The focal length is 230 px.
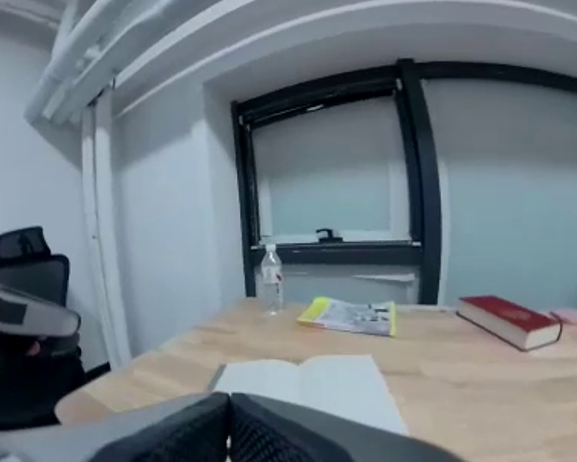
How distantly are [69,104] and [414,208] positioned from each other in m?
2.018

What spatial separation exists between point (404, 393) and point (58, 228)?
1909mm

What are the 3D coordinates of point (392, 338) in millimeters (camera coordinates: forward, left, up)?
(530, -268, -251)

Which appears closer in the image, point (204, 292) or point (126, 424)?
point (126, 424)

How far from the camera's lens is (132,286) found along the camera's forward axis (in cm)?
128.3

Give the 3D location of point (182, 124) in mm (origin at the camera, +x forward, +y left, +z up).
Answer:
(1115, 521, 582)

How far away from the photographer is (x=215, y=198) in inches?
42.26

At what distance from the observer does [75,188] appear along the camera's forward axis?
123.1 cm

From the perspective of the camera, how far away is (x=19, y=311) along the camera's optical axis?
0.307 feet

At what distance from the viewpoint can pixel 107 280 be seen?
1.031 m

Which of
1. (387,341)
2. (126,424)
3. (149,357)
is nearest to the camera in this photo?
(126,424)

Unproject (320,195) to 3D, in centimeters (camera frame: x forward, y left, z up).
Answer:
(126.2, -17.0, 18.9)

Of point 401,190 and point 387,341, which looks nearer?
point 387,341

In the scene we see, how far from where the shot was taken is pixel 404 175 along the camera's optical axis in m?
1.141

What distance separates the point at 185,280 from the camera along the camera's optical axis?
1139 mm

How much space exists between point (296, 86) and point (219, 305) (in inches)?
48.14

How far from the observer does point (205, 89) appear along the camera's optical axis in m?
1.083

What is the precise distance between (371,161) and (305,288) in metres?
0.740

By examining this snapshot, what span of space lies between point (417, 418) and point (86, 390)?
57.4cm

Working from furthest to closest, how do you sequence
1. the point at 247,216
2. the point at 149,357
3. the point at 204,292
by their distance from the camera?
the point at 247,216 → the point at 204,292 → the point at 149,357

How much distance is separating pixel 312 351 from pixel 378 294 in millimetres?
801

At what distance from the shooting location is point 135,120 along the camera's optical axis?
1230 mm

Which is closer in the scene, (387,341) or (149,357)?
(149,357)
